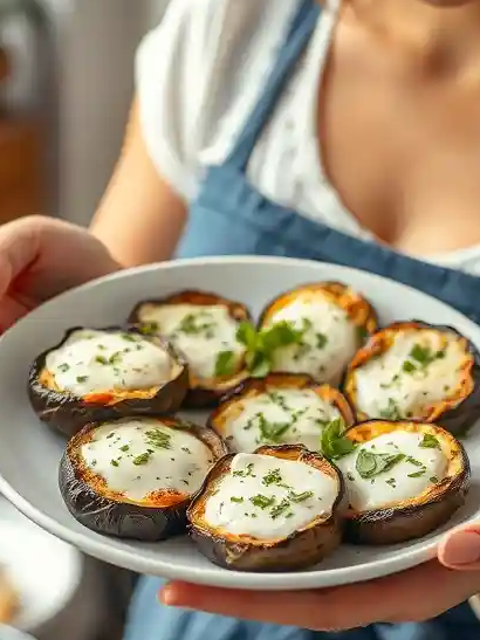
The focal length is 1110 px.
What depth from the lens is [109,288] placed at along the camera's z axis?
2.86 ft

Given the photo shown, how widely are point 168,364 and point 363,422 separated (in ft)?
0.49

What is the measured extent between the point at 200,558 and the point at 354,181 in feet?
1.45

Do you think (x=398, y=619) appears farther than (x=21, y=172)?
No

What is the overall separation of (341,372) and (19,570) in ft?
2.47

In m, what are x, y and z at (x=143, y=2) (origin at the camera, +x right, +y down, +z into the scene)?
(-0.16, -0.51, 1.82)

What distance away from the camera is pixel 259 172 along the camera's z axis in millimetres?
1006

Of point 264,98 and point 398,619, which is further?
point 264,98

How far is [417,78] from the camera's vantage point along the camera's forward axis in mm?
1044

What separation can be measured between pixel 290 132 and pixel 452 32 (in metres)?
0.18

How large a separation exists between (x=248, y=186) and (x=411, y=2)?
0.25 meters

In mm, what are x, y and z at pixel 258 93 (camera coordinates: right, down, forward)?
(17, -208, 1030)

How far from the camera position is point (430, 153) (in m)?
1.00

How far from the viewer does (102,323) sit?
867mm

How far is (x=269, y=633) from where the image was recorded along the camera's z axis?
0.98 metres

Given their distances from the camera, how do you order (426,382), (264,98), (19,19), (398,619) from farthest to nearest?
(19,19)
(264,98)
(426,382)
(398,619)

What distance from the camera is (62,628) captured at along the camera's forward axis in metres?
1.54

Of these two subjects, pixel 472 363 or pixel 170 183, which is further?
pixel 170 183

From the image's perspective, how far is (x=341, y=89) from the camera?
3.43ft

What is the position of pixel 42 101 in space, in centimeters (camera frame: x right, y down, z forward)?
(-32, -35, 180)

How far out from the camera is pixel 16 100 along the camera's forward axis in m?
1.81

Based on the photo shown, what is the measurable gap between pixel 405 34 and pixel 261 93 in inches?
6.1

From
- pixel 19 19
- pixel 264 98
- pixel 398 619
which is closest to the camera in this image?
pixel 398 619
